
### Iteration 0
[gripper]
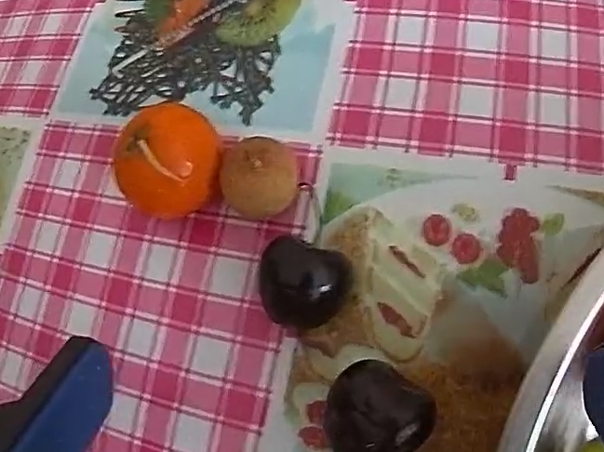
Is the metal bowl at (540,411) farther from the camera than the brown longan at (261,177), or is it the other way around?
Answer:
the brown longan

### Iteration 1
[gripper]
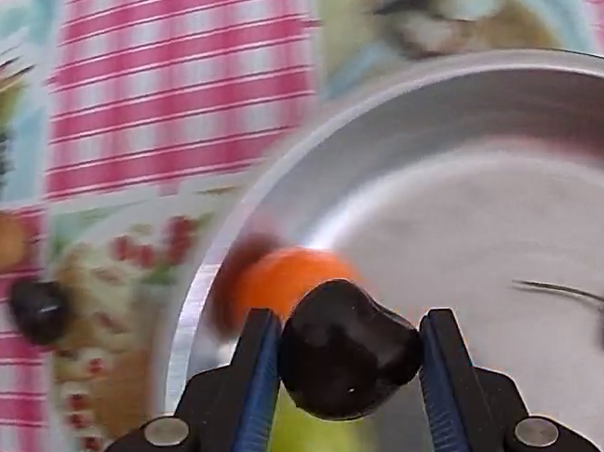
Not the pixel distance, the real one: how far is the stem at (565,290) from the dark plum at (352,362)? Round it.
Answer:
11 cm
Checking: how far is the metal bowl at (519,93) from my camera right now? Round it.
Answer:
19 cm

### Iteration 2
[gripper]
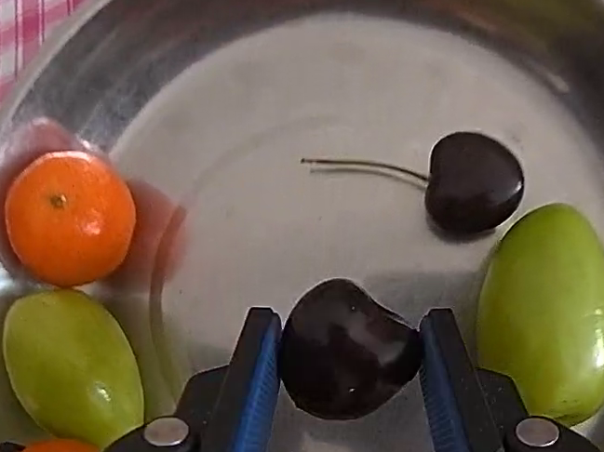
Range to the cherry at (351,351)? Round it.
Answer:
11 cm
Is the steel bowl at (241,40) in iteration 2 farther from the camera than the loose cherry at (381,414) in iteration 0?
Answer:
yes
